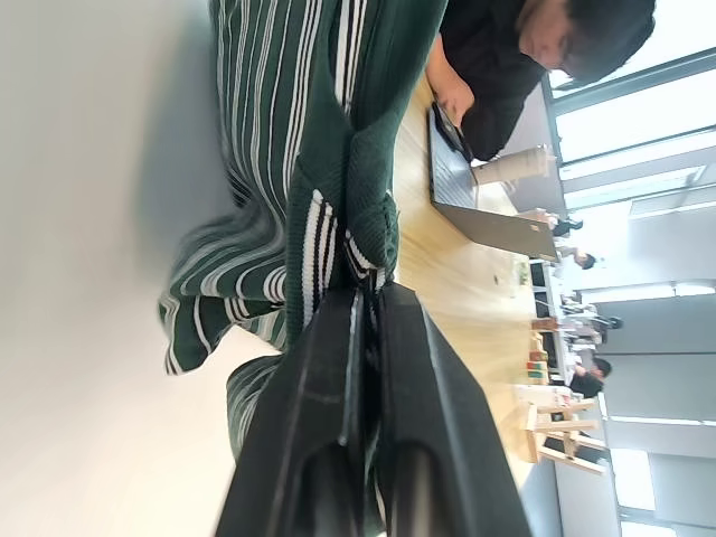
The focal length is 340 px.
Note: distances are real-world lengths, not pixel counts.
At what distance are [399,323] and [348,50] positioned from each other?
73 millimetres

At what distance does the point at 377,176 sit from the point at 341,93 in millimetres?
24

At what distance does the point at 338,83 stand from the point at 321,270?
0.048 metres

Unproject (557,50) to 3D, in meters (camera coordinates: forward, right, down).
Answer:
(0.725, 0.418, -0.498)

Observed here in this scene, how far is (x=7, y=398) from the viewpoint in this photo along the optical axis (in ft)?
0.541

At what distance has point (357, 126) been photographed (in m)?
0.084

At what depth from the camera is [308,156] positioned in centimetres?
8.4

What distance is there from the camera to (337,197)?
8.2 cm

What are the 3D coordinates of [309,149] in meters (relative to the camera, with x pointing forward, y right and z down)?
(0.084, -0.013, -0.033)

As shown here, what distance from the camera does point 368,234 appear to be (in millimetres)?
81

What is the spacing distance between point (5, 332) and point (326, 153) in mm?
197

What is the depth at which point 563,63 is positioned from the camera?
73.7 cm

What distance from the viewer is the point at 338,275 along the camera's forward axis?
3.44 inches

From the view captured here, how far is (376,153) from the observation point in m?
0.081

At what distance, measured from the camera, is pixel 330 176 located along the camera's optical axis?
0.268 ft

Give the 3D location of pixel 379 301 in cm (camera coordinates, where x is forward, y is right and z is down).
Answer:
(7.7, 0.4, 0.4)
